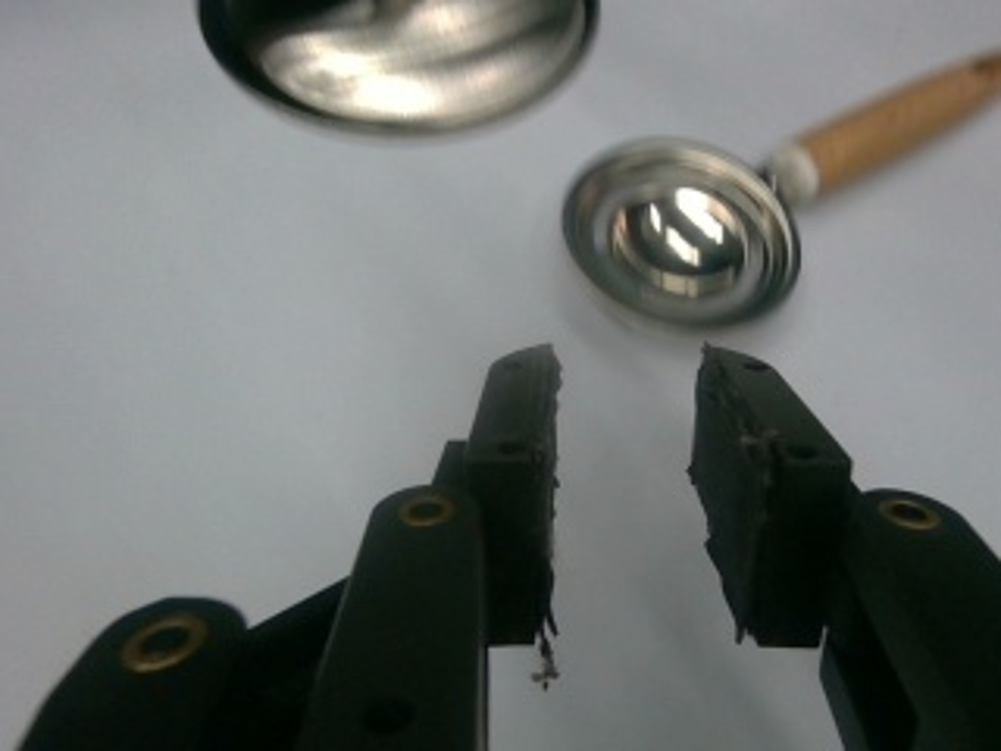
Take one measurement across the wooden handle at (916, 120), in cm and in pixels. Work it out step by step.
Real size ≈ 1.8 cm
Opposite edges: (903, 90), (925, 138)
Apparent size = √((925 − 903)² + (138 − 90)²) = 53 px
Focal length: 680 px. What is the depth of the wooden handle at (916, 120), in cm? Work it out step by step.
Distance = focal length × real size / apparent size = 680 × 1.8 / 53 = 23.1 cm
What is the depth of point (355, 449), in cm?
18.3
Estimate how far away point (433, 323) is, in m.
0.200
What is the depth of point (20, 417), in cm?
17.8
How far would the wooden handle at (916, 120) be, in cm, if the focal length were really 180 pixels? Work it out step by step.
Distance = focal length × real size / apparent size = 180 × 1.8 / 53 = 6.1 cm
